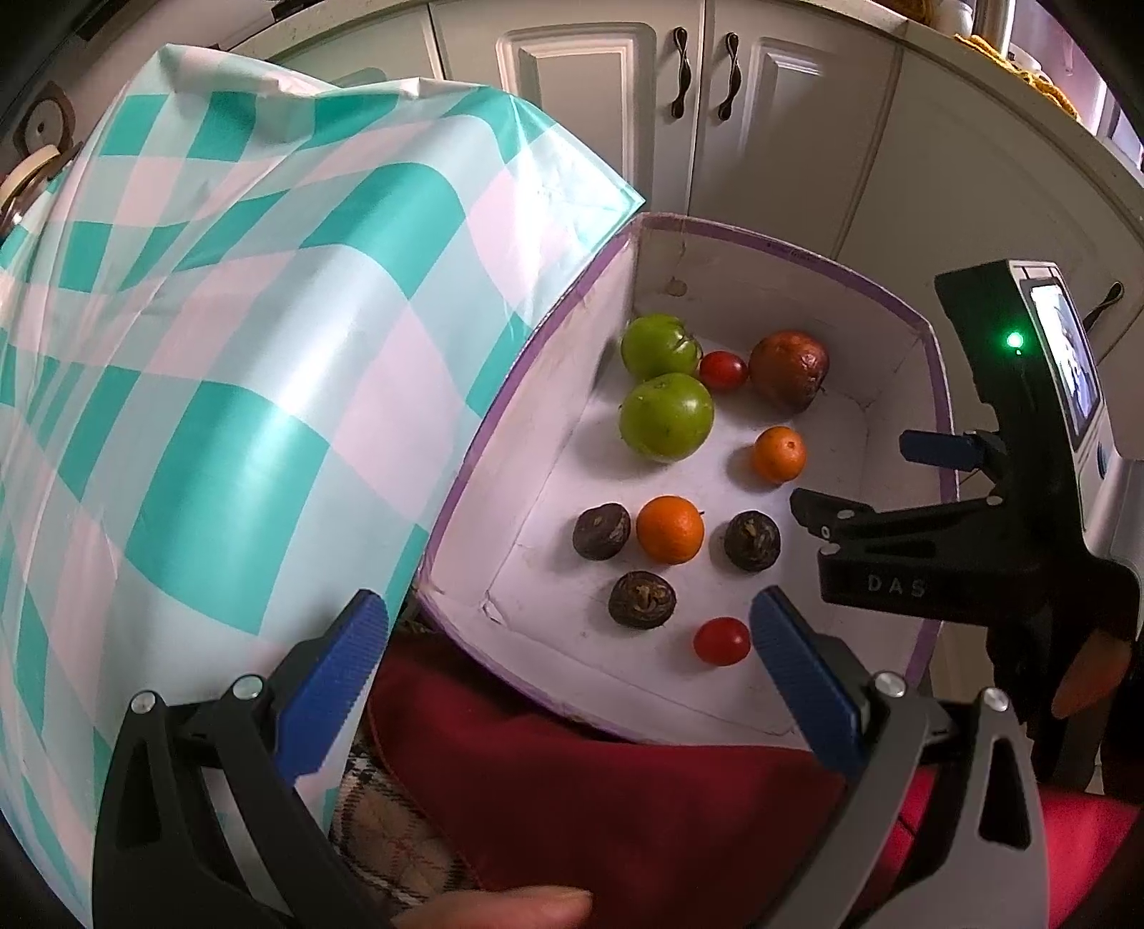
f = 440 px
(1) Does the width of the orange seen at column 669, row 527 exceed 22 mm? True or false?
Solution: True.
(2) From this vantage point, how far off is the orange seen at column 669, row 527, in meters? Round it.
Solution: 0.27 m, roughly.
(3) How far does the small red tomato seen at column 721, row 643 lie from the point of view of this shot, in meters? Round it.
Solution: Roughly 0.25 m from the viewpoint.
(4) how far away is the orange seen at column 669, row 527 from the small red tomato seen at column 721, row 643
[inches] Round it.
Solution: About 3 in apart.
